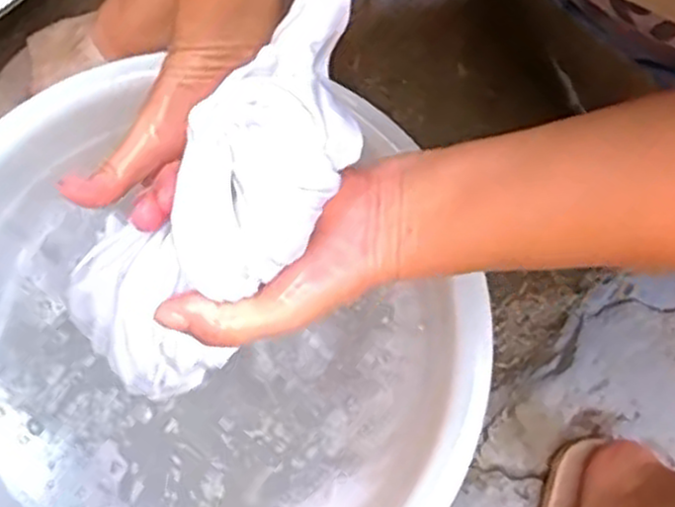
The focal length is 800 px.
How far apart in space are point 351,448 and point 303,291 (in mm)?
246

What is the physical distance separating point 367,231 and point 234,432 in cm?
26.7

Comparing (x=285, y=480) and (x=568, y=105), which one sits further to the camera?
(x=568, y=105)

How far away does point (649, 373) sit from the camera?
0.701 metres

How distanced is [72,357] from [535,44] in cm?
49.8

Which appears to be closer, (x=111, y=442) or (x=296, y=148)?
(x=296, y=148)

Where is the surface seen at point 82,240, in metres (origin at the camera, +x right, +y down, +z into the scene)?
(-0.198, -0.010, 0.626)

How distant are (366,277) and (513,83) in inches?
16.96

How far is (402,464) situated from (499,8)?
1.500ft

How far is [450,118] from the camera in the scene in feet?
2.384

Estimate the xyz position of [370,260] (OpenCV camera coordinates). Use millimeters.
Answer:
(15, 3, 371)

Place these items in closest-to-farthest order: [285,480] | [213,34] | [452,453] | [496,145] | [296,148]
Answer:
1. [296,148]
2. [496,145]
3. [213,34]
4. [452,453]
5. [285,480]

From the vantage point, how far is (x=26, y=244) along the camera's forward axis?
61.6cm

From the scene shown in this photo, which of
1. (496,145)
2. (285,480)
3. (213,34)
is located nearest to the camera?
(496,145)

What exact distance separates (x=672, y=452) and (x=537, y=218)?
45.0cm

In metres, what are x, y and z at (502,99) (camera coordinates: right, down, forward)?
(0.154, -0.144, 0.731)

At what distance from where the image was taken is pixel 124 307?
1.249ft

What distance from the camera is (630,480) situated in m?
0.609

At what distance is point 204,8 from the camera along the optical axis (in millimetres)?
431

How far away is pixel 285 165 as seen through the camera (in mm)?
318

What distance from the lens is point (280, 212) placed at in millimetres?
327

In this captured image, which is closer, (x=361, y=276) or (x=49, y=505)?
(x=361, y=276)

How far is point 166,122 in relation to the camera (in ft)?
1.476
